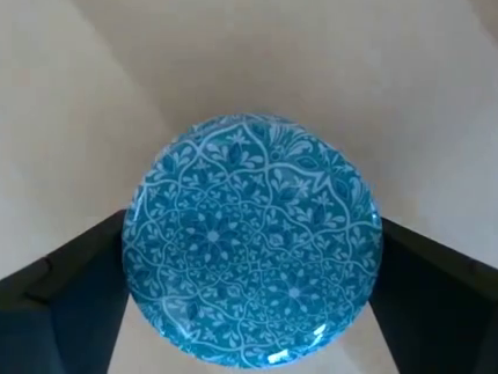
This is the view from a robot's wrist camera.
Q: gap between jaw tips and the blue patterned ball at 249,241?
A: I estimate 24 mm.
